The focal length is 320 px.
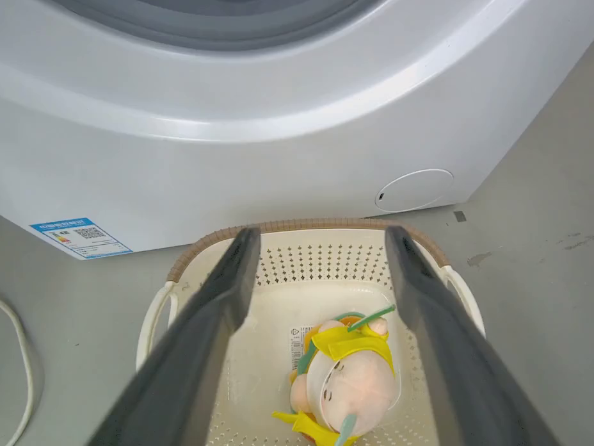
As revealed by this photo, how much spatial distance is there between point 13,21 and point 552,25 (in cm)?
40.0

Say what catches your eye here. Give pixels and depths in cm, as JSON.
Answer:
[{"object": "plush laundry", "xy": [349, 379], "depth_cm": 27.4}]

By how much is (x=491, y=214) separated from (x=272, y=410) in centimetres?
46.4

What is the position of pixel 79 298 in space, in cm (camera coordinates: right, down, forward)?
(-32.7, 11.4, 49.8)

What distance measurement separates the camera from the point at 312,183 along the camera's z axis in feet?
1.27

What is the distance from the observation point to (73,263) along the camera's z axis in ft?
1.72

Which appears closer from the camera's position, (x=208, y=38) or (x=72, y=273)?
(x=208, y=38)

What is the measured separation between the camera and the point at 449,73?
26.0 cm

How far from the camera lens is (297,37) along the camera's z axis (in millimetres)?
245

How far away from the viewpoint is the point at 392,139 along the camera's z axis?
0.33 meters

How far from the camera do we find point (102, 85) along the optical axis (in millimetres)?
263

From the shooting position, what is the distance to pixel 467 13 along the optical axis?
0.23 m

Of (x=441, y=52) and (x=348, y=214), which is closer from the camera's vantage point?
(x=441, y=52)

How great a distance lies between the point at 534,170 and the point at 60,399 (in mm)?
848

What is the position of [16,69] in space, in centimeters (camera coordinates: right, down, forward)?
(-20.9, -11.5, 24.1)

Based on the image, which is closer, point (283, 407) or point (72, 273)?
point (283, 407)

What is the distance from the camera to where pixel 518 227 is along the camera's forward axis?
0.50m

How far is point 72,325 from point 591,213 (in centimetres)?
87.4
